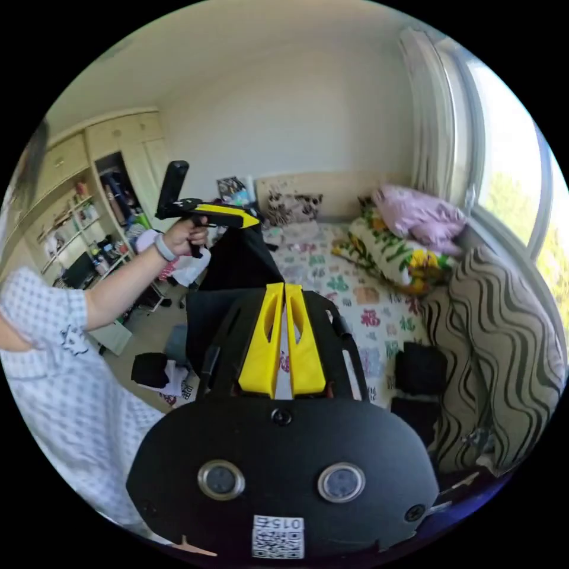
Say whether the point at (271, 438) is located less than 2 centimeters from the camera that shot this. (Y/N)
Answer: N.
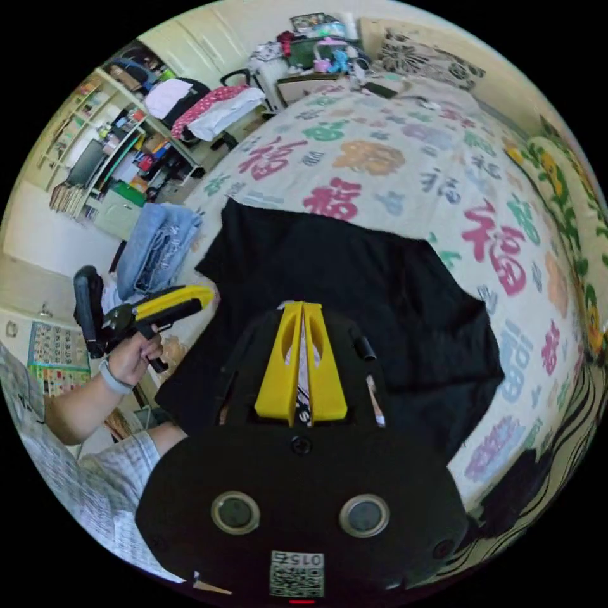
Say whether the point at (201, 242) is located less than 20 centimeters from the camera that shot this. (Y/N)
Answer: N.
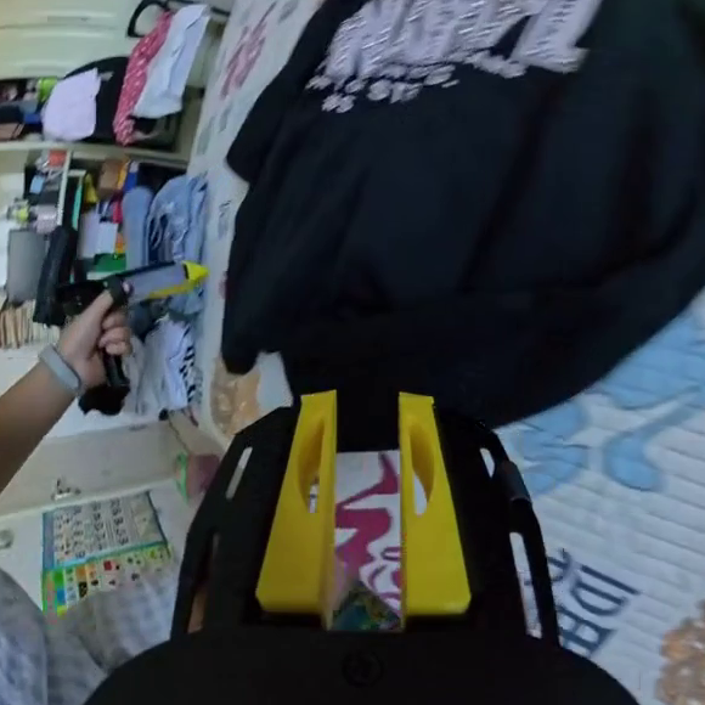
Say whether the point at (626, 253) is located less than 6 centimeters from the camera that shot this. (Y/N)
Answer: N.
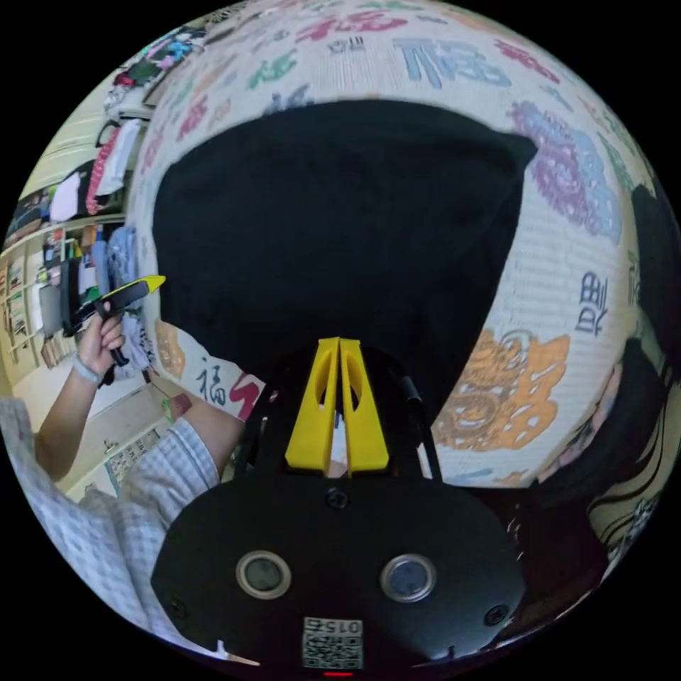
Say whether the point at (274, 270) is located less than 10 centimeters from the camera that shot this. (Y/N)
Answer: N.
